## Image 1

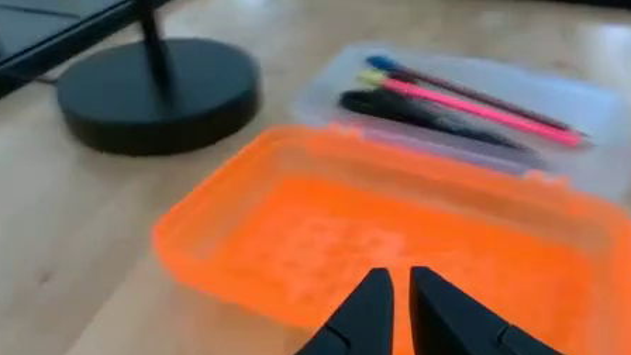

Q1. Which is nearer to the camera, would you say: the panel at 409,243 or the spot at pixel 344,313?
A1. The spot at pixel 344,313.

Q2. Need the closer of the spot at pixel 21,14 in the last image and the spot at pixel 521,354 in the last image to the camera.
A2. The spot at pixel 521,354 in the last image.

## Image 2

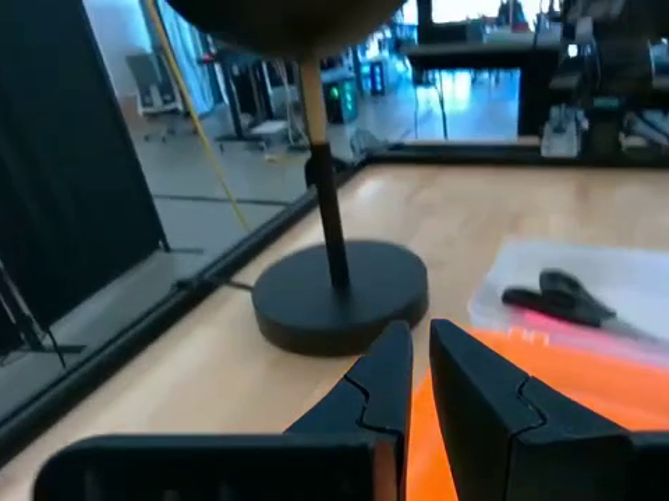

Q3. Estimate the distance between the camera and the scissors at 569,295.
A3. 335 mm.

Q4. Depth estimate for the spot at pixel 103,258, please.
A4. 2414 mm.

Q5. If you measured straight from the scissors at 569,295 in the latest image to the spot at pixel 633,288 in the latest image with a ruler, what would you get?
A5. 55 mm.

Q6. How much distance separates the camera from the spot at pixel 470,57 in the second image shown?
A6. 1120 mm.

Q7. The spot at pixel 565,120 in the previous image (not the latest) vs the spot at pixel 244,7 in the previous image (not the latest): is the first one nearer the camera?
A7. Yep.

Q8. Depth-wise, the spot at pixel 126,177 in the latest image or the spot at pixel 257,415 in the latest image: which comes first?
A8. The spot at pixel 257,415 in the latest image.

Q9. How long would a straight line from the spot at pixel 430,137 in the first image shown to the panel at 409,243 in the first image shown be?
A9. 95 mm.

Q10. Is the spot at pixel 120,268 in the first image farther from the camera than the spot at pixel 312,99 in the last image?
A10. Nope.

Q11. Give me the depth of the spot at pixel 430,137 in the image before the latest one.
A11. 313 mm.

